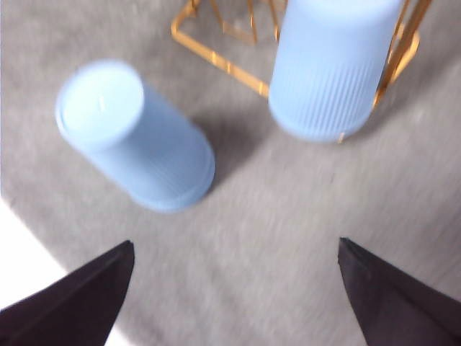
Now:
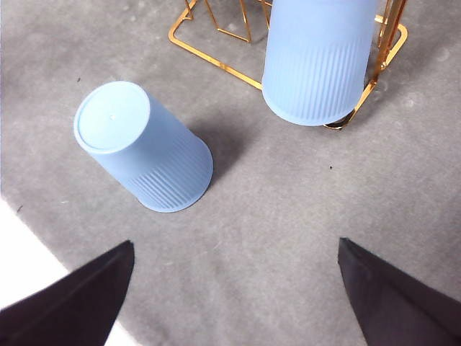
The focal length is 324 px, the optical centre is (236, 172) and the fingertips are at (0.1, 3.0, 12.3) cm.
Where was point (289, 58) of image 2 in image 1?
[300, 72]
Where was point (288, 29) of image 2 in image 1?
[299, 44]
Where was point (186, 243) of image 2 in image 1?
[183, 246]
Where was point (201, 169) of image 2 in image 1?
[201, 171]
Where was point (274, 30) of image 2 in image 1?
[283, 43]
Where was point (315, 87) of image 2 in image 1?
[325, 102]
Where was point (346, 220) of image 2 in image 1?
[346, 229]
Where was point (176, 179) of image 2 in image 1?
[174, 179]
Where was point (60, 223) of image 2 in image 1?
[55, 218]
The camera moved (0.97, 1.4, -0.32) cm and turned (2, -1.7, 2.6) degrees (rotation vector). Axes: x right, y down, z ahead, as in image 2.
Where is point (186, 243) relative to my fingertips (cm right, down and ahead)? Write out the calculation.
Match in image 1: (183, 246)
Lens distortion: small
Without the rotation = (183, 246) rotated by (-2, 1.7, -2.6) degrees = (196, 260)
Parallax in y = 260 − 243 = 17 px
Pixels from centre = 260 − 172 = 88 px
Depth = (focal length × move down − pixels from centre × move ahead) ÷ parallax = (324 × 1.4 − 88 × (-0.32)) ÷ 17 = (453.6 − (-28.16)) ÷ 17 = 481.76 ÷ 17 = 28.3 cm
Right of the camera = (x − centre x) × depth ÷ focal length = (186 − 236) × 28.3 ÷ 324 = -4.4 cm
Down from the camera = (y − centre y) × depth ÷ focal length = (243 − 172) × 28.3 ÷ 324 = 6.2 cm
From the fingertips = (right, down, depth) − fingertips = (-4.4, 6.2, 28.3) − (0.1, 3.0, 12.3) = (-4.5, 3.2, 16.0) cm
If I closed now, would that point be between the fingertips? no
